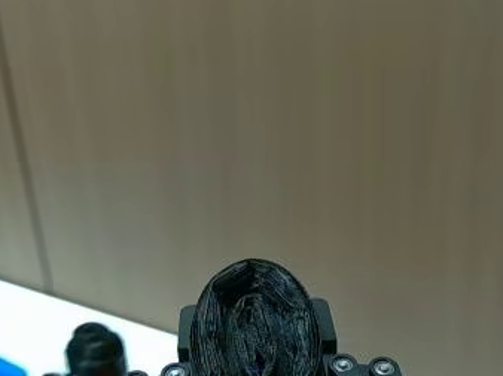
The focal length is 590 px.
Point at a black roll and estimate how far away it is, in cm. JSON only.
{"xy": [255, 332], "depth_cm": 14.1}
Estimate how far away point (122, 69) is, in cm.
53.8
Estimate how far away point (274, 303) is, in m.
0.146
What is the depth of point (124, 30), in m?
0.523
